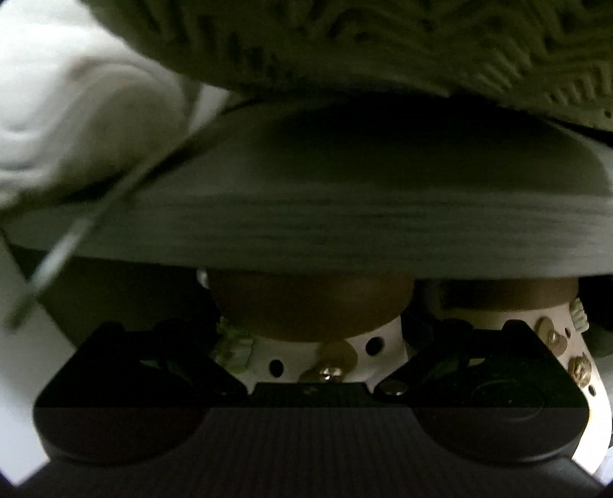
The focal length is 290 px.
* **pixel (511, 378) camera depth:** 2.0 in
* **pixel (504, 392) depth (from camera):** 1.9 in
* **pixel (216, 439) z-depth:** 1.6 in
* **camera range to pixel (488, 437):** 1.5 in
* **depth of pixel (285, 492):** 1.2 in
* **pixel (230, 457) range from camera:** 1.5 in
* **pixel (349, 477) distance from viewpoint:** 1.3 in
